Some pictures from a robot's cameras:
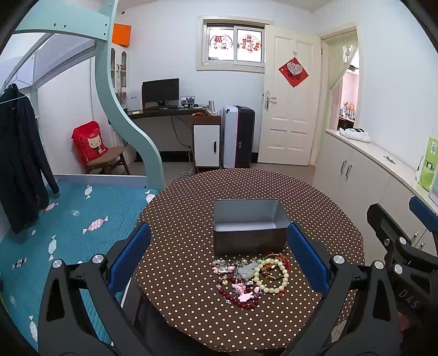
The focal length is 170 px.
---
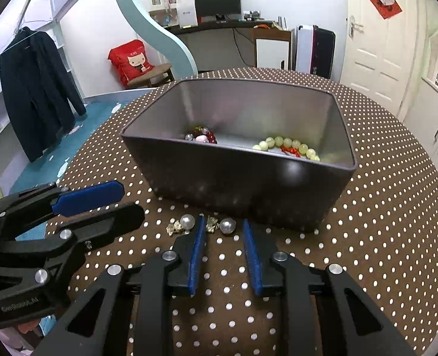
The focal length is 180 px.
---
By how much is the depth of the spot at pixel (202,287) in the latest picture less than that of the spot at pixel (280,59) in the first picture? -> 5.1 feet.
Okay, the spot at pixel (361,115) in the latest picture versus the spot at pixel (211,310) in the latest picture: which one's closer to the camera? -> The spot at pixel (211,310) in the latest picture.
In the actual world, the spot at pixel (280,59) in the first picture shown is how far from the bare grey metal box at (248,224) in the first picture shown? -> 7.2 feet.
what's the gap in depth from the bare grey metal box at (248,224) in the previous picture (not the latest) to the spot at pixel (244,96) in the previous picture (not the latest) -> 5.4 feet.
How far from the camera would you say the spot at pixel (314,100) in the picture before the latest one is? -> 6.2 feet.
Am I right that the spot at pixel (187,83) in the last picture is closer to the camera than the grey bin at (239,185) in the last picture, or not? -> No.
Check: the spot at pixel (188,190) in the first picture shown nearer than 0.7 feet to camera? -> No.
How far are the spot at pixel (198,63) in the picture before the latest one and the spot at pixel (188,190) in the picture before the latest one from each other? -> 6.6 feet.
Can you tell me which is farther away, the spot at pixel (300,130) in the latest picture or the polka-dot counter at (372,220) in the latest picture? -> The spot at pixel (300,130) in the latest picture.
